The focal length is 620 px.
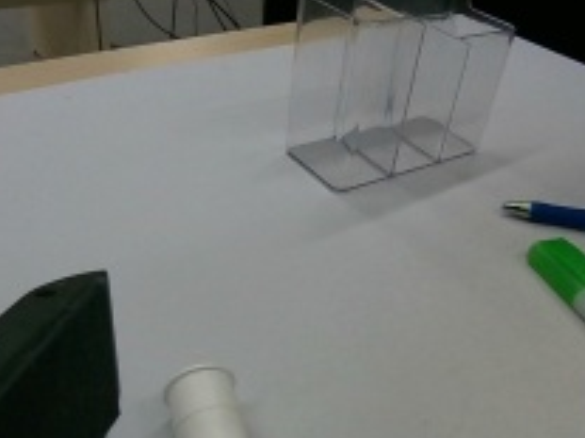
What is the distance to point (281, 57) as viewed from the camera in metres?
0.53

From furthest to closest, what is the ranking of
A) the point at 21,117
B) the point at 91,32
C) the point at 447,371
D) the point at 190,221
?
the point at 91,32 → the point at 21,117 → the point at 190,221 → the point at 447,371

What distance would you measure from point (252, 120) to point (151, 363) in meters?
0.23

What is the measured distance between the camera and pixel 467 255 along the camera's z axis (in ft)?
1.08

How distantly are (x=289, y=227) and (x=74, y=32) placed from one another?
5.744ft

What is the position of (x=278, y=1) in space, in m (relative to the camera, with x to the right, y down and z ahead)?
(-0.036, -0.580, 1.680)

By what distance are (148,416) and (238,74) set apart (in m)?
0.33

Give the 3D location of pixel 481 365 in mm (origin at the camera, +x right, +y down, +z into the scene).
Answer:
(84, 65, 264)

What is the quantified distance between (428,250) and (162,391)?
0.16 meters

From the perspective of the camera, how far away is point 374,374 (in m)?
0.26

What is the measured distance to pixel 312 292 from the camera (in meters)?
0.29

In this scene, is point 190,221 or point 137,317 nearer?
point 137,317

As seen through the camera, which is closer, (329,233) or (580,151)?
(329,233)

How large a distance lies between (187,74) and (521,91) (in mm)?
281

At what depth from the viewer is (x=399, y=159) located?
1.260 ft

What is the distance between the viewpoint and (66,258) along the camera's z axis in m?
0.30

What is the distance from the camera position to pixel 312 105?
0.37 meters

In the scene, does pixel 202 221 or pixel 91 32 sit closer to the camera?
pixel 202 221

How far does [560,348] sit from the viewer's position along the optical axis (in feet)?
0.91

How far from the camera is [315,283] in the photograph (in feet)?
0.98

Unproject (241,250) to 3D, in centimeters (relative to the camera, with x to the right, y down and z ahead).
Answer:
(-2.6, 1.6, 31.6)

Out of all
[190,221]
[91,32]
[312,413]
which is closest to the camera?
[312,413]

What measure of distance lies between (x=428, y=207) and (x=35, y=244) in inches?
8.55
